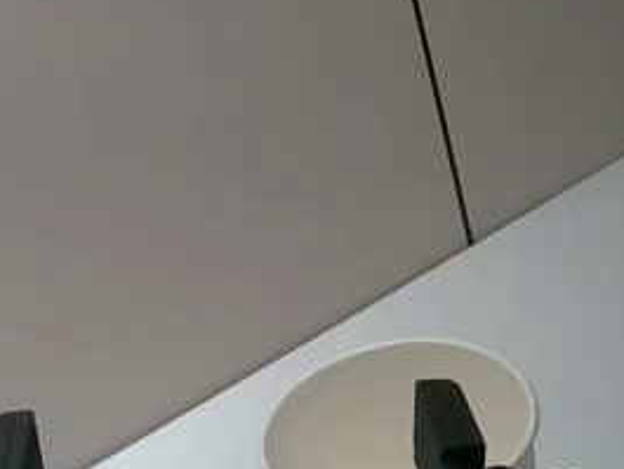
Pixel <302, 232> closer than pixel <111, 1>? (Y/N)
Answer:
N
Please compute the straight-line distance between pixel <130, 69> and pixel <241, 229>. No need to be exact. Reply in plain English.
Answer:
approx 116 mm
What's the depth of pixel <95, 48> in this frame? No need to be exact. Reply in plain English.
Answer:
Close to 452 mm.
How far is pixel <425, 203> to pixel <95, 48>? No need to be exact. Reply in plain English.
Answer:
Close to 246 mm.
Are the camera and pixel <425, 203> separated by more than 320 mm? (Y/N)
Answer:
Y
Looking at this photo, is pixel <130, 69> or pixel <323, 448> farther from where the picture was taken? Reply in plain English.
Answer:
Pixel <130, 69>, it's more distant.
